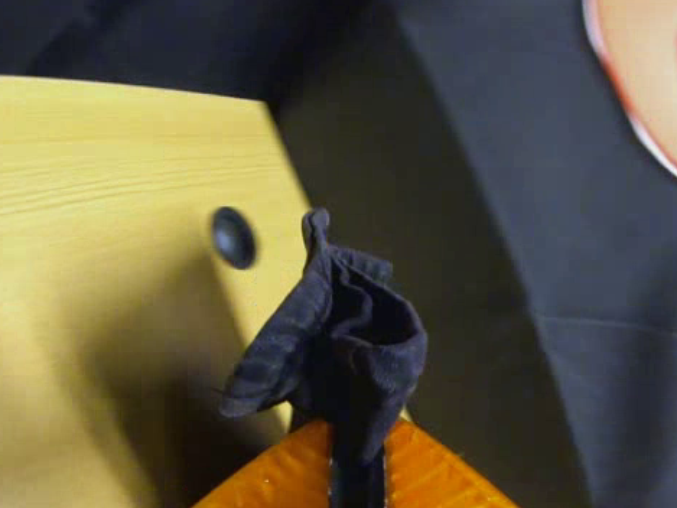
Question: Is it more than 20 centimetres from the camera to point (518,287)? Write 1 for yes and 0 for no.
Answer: 1

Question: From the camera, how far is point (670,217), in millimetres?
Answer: 317

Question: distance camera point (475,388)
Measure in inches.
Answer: 16.8

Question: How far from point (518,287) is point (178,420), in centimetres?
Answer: 29.3

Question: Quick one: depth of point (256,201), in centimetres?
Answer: 41.4

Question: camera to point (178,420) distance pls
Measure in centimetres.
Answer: 24.3

